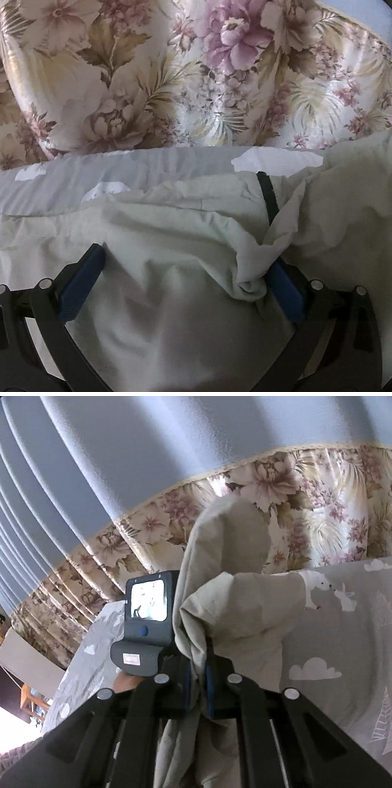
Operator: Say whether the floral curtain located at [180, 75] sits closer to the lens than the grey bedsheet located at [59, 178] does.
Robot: nope
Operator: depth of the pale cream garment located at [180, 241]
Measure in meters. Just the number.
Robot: 0.116
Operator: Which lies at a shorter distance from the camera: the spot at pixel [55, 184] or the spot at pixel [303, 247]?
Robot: spot at pixel [303, 247]
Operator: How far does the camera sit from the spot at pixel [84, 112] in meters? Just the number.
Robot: 0.190
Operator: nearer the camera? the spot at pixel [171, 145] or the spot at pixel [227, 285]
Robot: spot at pixel [227, 285]
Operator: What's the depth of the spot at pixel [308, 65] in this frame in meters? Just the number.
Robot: 0.221
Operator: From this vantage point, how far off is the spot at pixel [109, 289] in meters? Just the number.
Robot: 0.100
